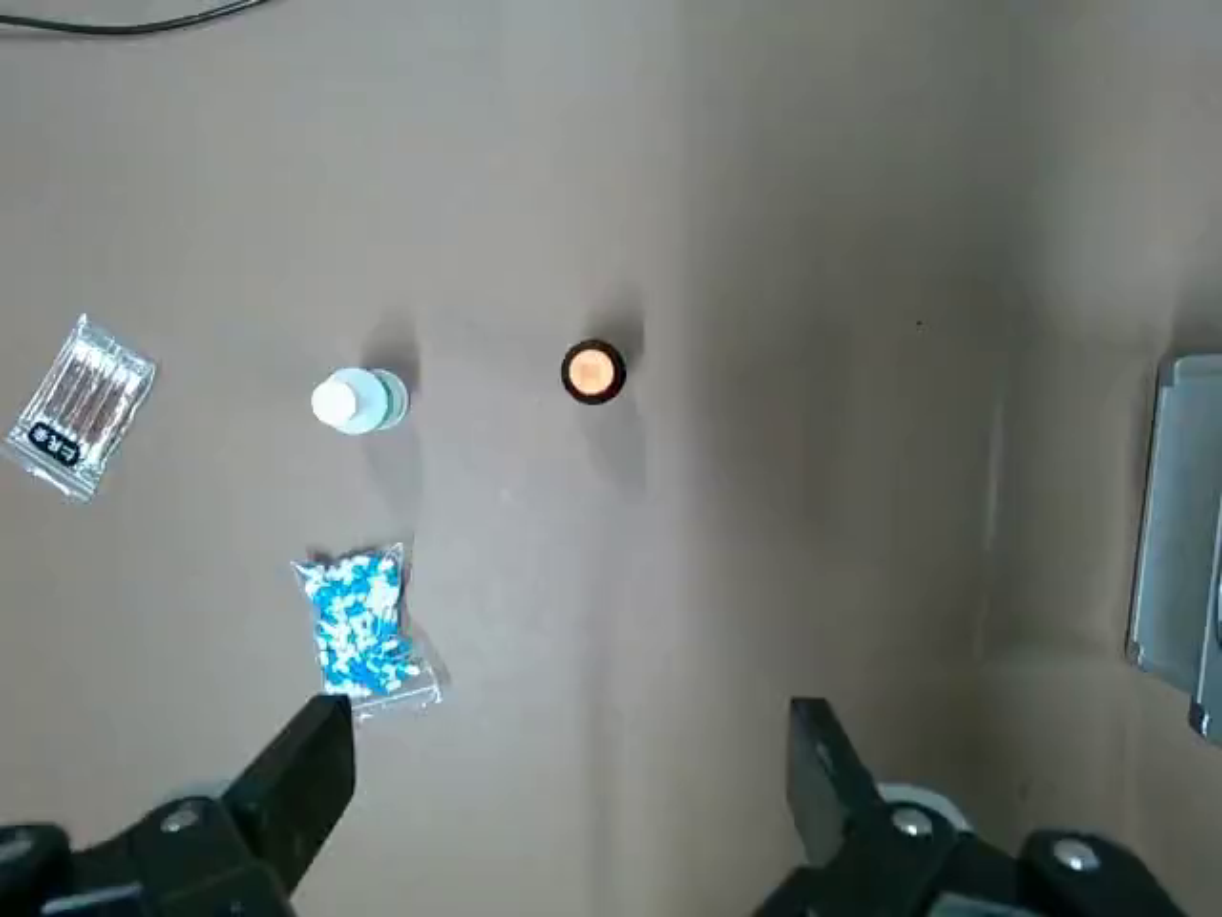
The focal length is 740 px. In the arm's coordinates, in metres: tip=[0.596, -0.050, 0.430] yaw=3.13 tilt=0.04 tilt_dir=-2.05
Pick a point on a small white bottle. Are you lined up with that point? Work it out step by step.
Small white bottle: pixel (358, 400)
Going straight down, the gripper lands at: (602, 486)
Offset right in the picture ≈ -0.162 m
Offset up in the picture ≈ 0.068 m
Picture right, in the arm's axes = (cos(yaw), sin(yaw)) = (cos(3.13), sin(3.13)) = (-1.000, 0.012)
Picture up, in the arm's axes = (-sin(yaw), cos(yaw)) = (-0.012, -1.000)
Move = offset right · picture right + offset up · picture up = -0.162 · (-1.000, 0.012) + 0.068 · (-0.012, -1.000) = (0.161, -0.070) m
Goal = tip + move = (0.596, -0.050) + (0.161, -0.070) = (0.757, -0.120) m
Length of the move = √(0.161² + (-0.070)²) = 0.176 m
Lined up (within 0.02 m)? 0.176 ≥ 0.02, so no
